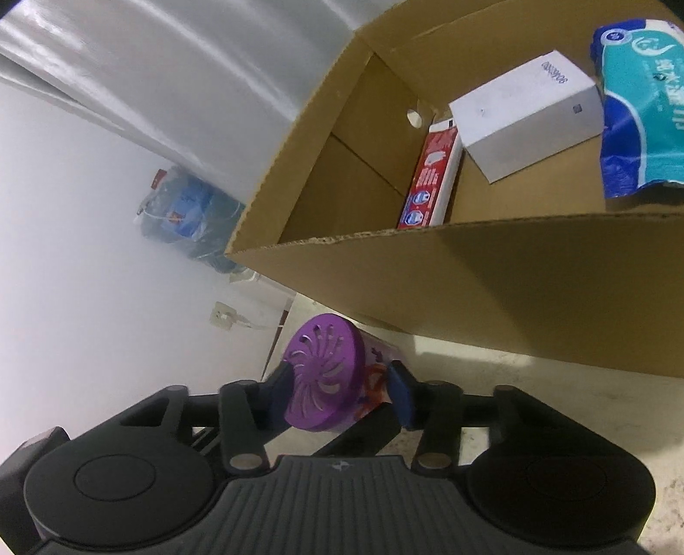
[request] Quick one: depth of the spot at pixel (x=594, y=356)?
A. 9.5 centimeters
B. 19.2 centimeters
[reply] A.
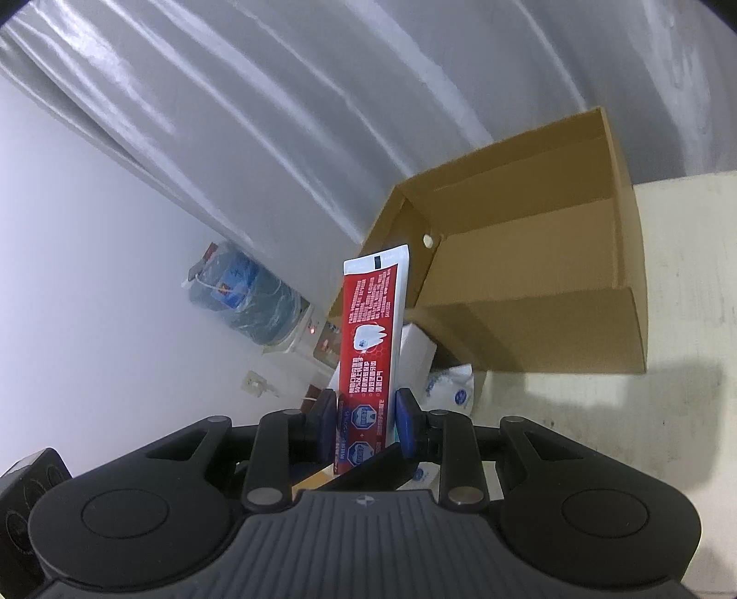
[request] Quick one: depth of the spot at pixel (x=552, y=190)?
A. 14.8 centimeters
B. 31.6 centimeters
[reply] B.
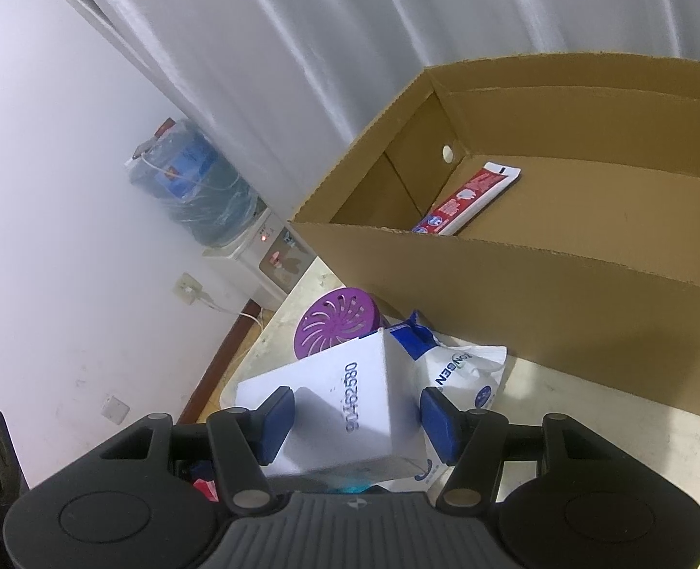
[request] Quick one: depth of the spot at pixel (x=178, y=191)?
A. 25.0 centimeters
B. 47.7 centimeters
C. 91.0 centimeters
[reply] C.
